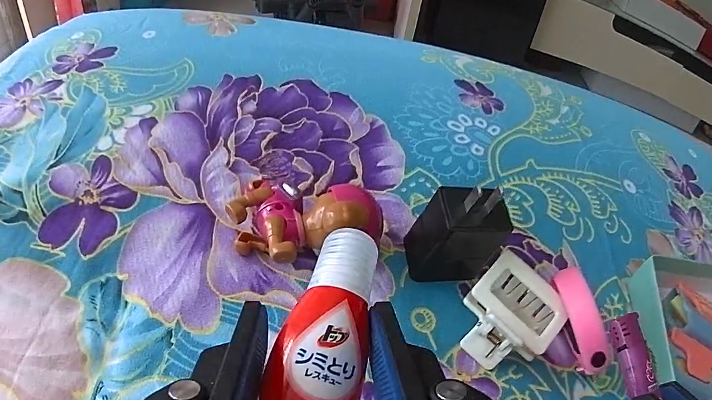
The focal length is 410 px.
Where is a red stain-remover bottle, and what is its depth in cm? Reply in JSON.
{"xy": [313, 371], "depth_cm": 10.2}
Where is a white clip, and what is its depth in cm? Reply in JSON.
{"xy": [522, 314], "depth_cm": 18.2}
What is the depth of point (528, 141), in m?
0.295
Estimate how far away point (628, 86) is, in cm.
115.9
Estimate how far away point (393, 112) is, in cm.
30.4
